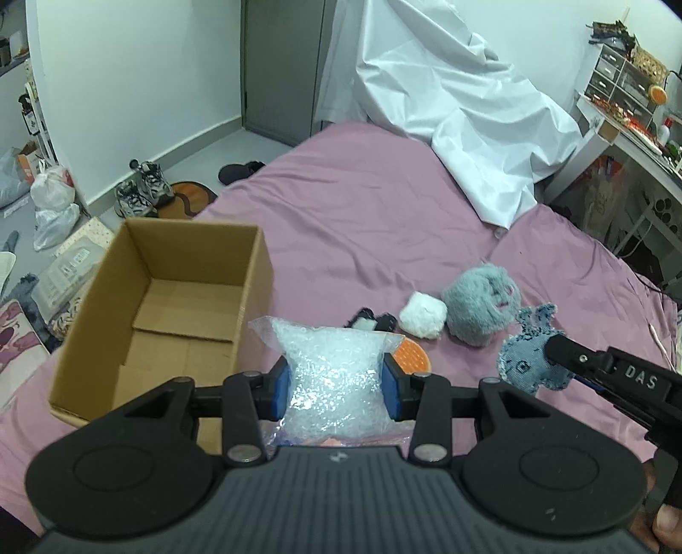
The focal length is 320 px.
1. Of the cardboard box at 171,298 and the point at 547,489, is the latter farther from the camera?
no
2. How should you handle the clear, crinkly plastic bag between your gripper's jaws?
Squeeze it gently and evenly so the thin plastic doesn't tear or slip.
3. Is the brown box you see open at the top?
Yes, it's open.
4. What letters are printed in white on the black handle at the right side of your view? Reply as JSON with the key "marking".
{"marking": "DAS"}
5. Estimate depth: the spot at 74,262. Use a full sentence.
The camera sees the spot at 74,262 at a depth of 75.7 cm.
